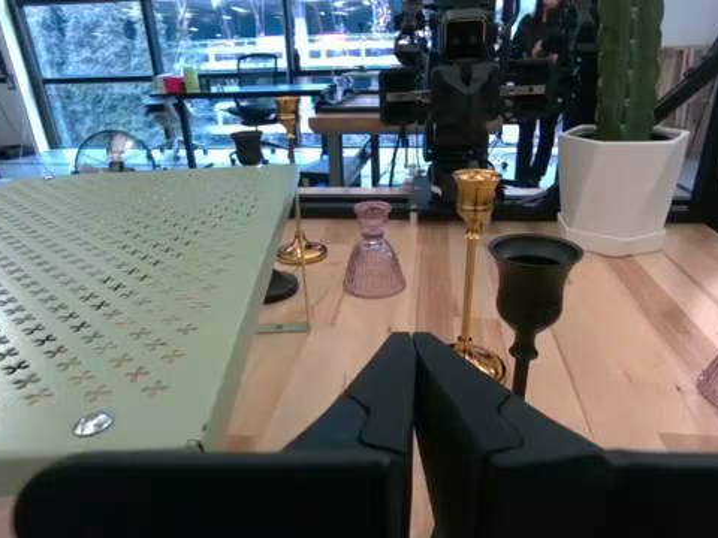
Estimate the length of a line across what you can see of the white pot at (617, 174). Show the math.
True size ≈ 13.9 cm
Edge pixels: (621, 254), (623, 142)
Size in the image = √((623 - 621)² + (254 - 142)²) = 112 px
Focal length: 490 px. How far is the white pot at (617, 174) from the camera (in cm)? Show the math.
Distance from the camera = focal length · true size / size in the image = 490 · 13.9 / 112 = 60.8 cm
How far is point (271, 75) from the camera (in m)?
4.423
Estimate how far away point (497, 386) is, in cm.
7.6
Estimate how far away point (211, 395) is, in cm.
14.5
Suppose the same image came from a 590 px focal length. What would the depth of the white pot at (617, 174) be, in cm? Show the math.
Distance from the camera = focal length · true size / size in the image = 590 · 13.9 / 112 = 73.2 cm
